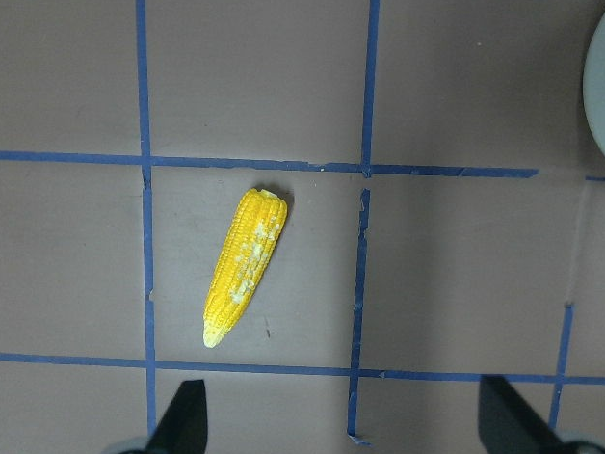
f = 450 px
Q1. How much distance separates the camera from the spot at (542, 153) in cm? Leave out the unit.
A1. 47.2

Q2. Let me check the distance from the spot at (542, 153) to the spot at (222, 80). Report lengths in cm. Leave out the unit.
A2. 34.5

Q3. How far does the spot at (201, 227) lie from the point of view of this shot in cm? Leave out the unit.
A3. 50.5

